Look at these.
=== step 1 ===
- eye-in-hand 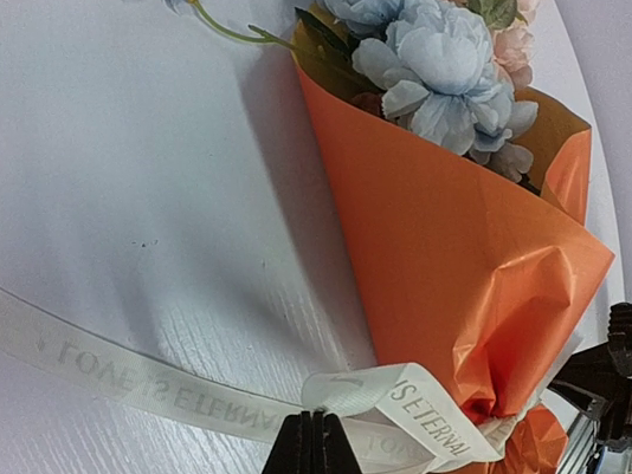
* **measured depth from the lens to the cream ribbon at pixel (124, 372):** 15.1 cm
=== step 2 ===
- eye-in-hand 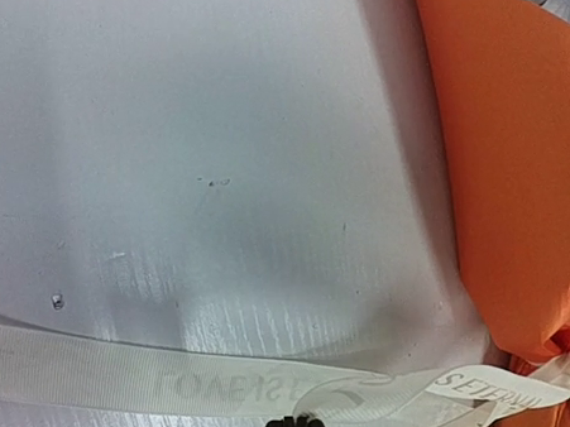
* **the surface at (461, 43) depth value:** 15.7 cm
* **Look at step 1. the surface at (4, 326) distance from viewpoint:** 12.4 cm
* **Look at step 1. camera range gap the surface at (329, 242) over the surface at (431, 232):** 6.5 cm
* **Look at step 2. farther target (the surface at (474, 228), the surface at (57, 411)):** The surface at (474, 228)
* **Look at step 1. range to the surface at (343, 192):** 18.6 cm
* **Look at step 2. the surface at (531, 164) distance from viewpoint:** 14.8 cm
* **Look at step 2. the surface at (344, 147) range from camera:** 17.0 cm
